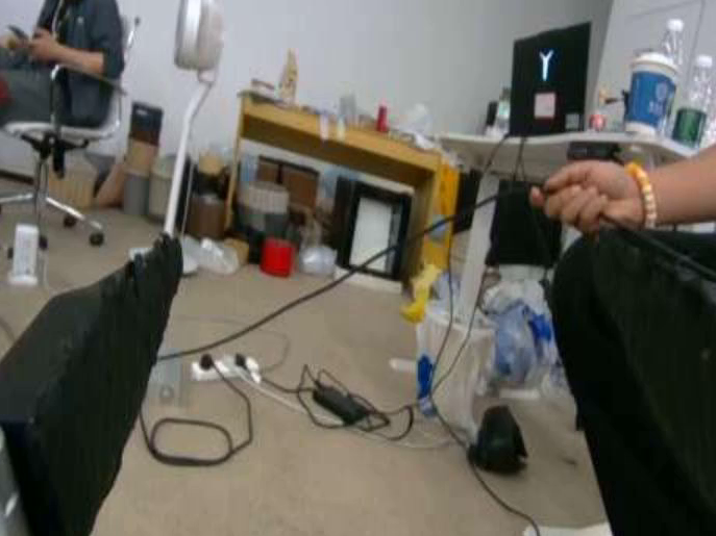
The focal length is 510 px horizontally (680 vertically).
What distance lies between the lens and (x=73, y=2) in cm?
238.0

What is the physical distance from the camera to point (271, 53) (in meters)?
4.107

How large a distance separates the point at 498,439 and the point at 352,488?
478 mm

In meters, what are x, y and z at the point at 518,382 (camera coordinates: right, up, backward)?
(0.661, -0.351, -2.092)

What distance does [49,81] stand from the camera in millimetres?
2227

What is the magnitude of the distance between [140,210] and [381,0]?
2388 millimetres

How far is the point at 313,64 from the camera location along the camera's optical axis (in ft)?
13.833

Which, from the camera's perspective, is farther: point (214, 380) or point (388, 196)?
point (388, 196)

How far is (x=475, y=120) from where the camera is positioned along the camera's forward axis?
472.9cm

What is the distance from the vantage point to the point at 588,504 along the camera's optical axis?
57.04 inches

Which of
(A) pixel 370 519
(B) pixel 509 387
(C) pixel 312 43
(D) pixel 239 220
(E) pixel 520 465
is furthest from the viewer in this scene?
(C) pixel 312 43

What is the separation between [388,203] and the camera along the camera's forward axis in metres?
3.431

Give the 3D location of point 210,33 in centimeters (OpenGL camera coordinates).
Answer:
(-69.1, 82.7, -234.5)

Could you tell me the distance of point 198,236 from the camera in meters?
3.002

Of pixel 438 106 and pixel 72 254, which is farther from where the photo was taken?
pixel 438 106

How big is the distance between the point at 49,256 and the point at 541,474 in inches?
80.54

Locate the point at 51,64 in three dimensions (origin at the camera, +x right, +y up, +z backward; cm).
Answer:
(-141.8, 71.1, -230.2)

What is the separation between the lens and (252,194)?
3.189 m

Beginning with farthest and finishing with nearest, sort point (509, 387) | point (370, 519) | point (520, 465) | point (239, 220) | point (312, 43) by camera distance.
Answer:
1. point (312, 43)
2. point (239, 220)
3. point (509, 387)
4. point (520, 465)
5. point (370, 519)

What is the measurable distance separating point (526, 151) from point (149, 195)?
268.3 centimetres

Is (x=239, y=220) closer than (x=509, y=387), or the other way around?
(x=509, y=387)

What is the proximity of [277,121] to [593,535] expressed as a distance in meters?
2.624

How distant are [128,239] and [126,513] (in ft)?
6.816
